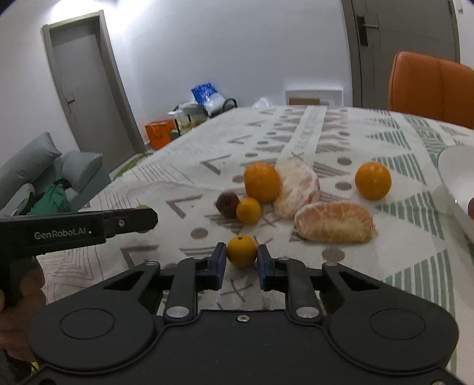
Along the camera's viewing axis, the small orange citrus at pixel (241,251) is 0.137 m out.
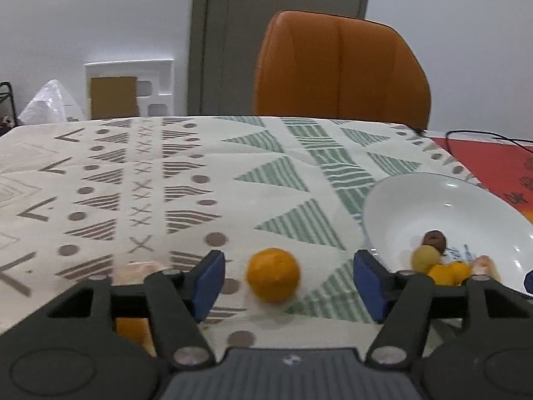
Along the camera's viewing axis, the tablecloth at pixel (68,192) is 0.293 m out.
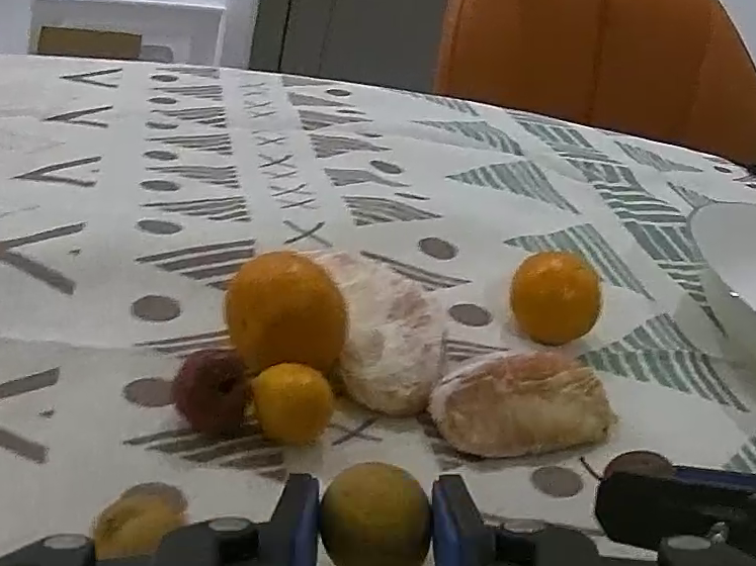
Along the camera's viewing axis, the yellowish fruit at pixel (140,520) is 0.163 m out.
